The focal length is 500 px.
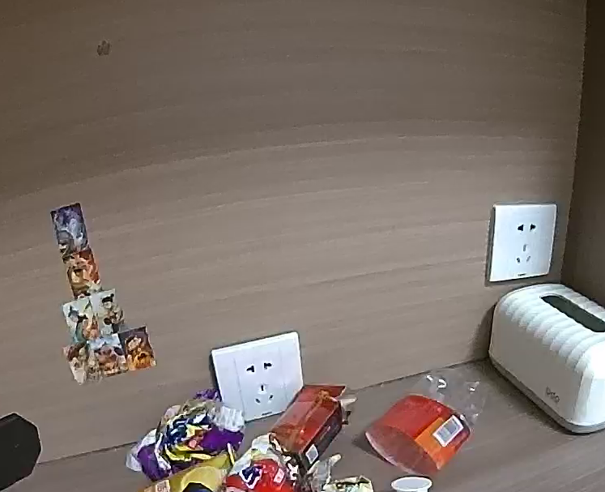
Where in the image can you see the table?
(585, 468)

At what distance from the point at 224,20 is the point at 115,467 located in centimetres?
40.7

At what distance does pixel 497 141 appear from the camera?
46.8 centimetres

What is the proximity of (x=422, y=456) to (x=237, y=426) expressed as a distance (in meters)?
0.169

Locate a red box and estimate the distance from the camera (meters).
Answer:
(310,423), 0.410 meters

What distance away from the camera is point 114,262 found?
41.1 centimetres

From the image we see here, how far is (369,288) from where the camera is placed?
0.481m

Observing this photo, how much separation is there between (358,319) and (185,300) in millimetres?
171

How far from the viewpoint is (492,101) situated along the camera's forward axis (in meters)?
0.452

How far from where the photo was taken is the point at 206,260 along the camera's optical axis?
1.419ft

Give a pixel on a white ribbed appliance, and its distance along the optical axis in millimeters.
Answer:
[569, 357], 393 millimeters

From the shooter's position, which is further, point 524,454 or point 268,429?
point 268,429

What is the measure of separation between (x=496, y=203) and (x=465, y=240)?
51 millimetres

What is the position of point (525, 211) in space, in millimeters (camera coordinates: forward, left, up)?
(494, -234, 43)

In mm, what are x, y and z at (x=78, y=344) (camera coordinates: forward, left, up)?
(421, 210, -78)

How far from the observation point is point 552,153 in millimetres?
486

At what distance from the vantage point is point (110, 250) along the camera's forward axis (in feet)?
1.336

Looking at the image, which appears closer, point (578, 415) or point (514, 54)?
point (578, 415)

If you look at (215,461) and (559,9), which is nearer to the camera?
(215,461)

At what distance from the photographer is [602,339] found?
38.9 centimetres
